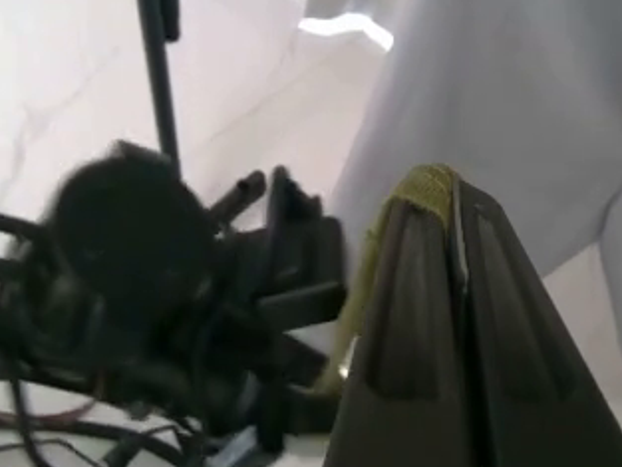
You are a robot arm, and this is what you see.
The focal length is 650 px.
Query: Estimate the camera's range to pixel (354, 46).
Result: Estimated at 146.5 cm.
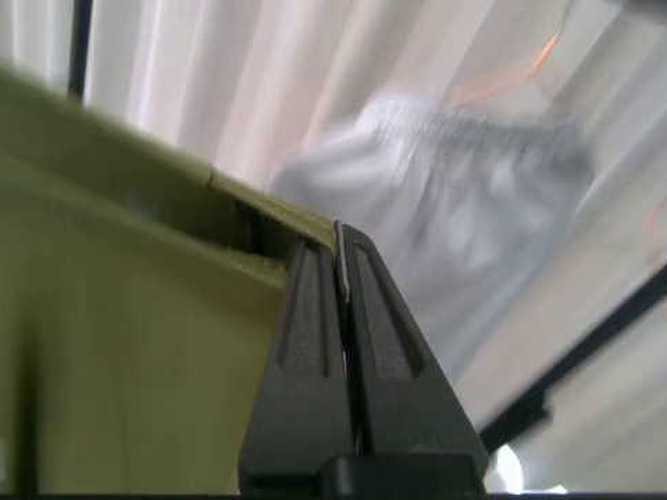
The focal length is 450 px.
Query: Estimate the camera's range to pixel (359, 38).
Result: Estimated at 105.5 cm.
